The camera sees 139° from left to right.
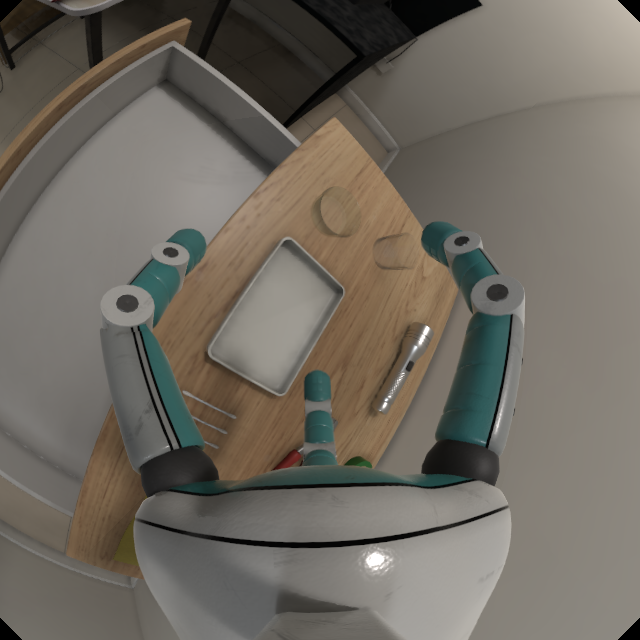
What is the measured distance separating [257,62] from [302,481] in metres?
1.71

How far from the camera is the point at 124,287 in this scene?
0.07 meters

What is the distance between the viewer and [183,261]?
9.0cm

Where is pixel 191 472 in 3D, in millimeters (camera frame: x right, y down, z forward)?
(-27, 32, 44)

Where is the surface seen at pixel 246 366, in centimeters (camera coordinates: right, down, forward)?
(-8.4, 5.3, 29.1)

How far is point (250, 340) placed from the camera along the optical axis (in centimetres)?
29.1

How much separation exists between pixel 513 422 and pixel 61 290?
0.73 m

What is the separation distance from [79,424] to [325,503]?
493 millimetres

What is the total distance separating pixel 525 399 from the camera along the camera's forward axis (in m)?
0.33

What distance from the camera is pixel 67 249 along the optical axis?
25.6 cm

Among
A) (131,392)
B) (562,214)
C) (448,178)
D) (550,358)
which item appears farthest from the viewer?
(448,178)

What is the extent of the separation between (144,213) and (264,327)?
271 millimetres

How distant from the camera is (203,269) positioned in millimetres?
256

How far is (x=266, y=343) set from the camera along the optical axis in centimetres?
30.2

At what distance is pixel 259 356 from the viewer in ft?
0.98

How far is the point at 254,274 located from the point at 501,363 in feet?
0.86

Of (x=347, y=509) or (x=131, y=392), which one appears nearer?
(x=347, y=509)

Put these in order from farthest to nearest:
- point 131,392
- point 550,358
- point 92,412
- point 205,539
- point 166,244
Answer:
point 550,358 → point 92,412 → point 166,244 → point 131,392 → point 205,539

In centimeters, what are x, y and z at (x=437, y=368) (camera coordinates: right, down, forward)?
(23.8, 9.8, 49.2)

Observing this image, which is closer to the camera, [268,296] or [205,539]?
[205,539]

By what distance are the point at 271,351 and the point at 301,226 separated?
158 millimetres

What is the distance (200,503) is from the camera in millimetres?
33

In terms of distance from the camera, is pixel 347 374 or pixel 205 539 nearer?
pixel 205 539
